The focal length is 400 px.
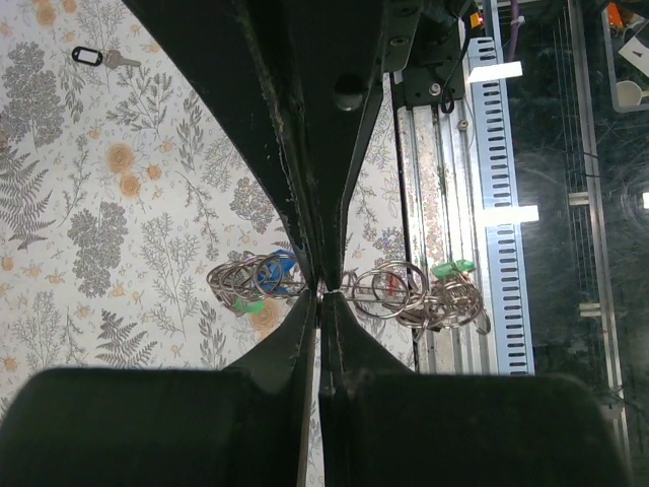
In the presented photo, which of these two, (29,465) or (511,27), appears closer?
(29,465)

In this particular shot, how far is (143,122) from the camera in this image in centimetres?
52.7

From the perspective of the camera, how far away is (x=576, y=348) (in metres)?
0.444

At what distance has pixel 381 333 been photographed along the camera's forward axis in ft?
1.559

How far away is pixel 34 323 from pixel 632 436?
0.757 metres

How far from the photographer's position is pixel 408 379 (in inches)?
1.30

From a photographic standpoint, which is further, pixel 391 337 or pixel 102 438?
pixel 391 337

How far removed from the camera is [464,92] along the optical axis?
467 millimetres

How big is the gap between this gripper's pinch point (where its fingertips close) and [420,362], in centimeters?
35.8

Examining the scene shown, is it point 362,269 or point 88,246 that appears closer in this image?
point 362,269

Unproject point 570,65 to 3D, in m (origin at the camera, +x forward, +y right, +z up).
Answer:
(0.457, 0.285, 0.215)

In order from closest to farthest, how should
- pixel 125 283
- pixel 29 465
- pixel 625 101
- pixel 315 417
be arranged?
pixel 29 465 → pixel 315 417 → pixel 625 101 → pixel 125 283

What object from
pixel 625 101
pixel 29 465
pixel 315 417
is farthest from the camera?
pixel 625 101

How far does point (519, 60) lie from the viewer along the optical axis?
18.31 inches

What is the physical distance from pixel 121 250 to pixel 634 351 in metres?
0.635

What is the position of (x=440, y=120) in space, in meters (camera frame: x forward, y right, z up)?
(0.475, 0.137, 0.156)

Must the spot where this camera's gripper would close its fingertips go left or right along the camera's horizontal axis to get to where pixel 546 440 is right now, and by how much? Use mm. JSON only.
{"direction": "right", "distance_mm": 21}

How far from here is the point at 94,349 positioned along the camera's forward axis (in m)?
0.524

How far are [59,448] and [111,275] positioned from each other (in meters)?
0.564

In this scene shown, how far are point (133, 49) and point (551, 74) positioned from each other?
0.538 metres

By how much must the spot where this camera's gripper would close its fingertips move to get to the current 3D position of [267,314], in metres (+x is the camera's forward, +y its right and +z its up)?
(0.345, -0.071, -0.063)

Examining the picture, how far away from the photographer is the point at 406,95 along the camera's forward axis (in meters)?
0.475

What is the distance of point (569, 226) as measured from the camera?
0.450m

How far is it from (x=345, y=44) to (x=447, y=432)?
0.074 meters

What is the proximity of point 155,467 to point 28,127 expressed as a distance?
68.8 cm

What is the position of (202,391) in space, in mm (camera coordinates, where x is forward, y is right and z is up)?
(32, -10, -12)

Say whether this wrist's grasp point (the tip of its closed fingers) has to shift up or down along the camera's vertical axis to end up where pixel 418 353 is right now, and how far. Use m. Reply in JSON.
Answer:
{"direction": "down", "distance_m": 0.106}
